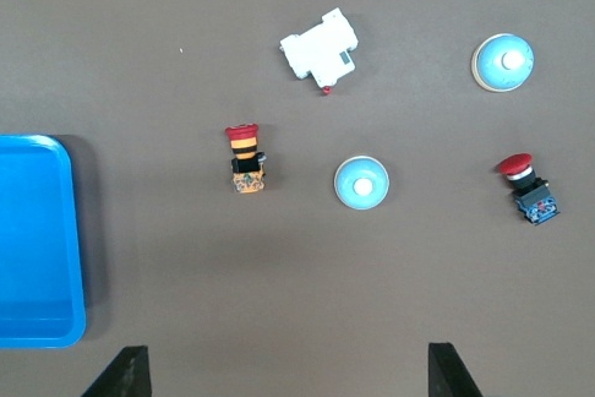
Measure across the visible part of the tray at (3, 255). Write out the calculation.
Actual size ≈ 26.3 cm
Edges: (5, 136), (5, 347)
Size in the image = 347 − 136 = 211 px
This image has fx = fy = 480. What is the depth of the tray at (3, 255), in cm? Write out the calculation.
Distance from the camera = focal length × actual size ÷ size in the image = 480 × 26.3 ÷ 211 = 59.8 cm
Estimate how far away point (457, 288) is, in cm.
58.2
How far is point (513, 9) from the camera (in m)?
0.534
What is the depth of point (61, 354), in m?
0.616
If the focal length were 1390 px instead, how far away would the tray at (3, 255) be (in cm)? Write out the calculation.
Distance from the camera = focal length × actual size ÷ size in the image = 1390 × 26.3 ÷ 211 = 173.3 cm
